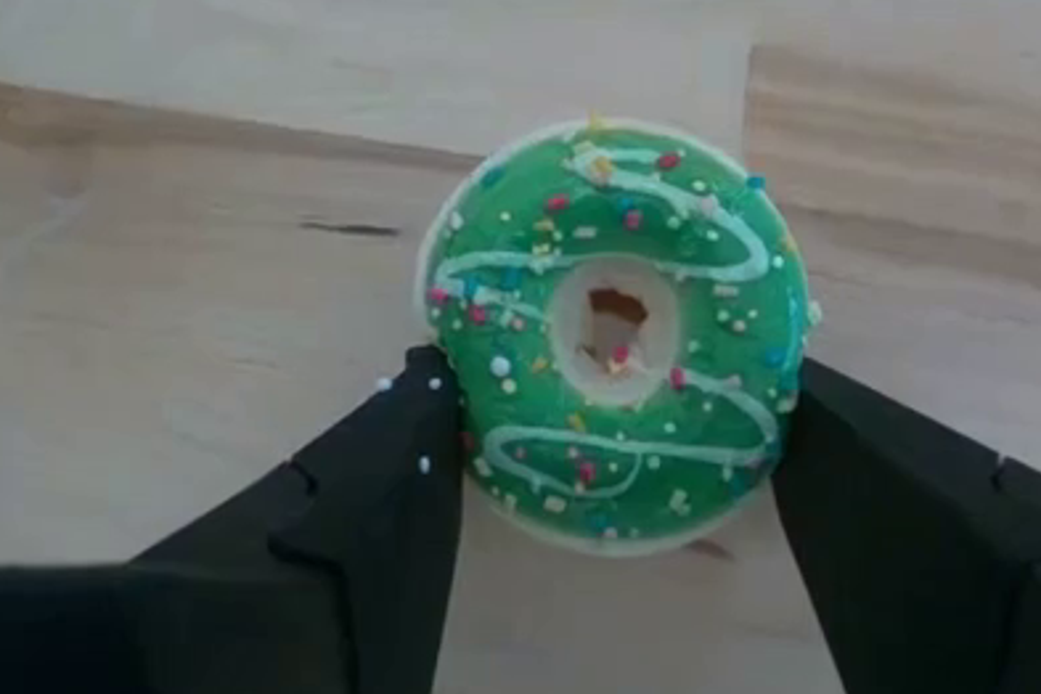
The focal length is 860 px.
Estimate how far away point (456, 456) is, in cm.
9.3
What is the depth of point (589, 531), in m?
0.09
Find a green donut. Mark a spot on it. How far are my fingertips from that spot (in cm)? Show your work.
Where the fingertips would meet: at (617, 383), depth ≈ 10.9 cm
Green donut: at (623, 433), depth ≈ 9.2 cm
Forward = object depth − fingertip depth = 9.2 − 10.9 = -1.7 cm
Right of the fingertips ≈ -0.1 cm
Down from the fingertips ≈ 0.2 cm
Straight-line distance = √(forward² + right² + down²) = √((-1.7)² + (-0.1)² + 0.2²) = 1.7 cm
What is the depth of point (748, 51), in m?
0.12
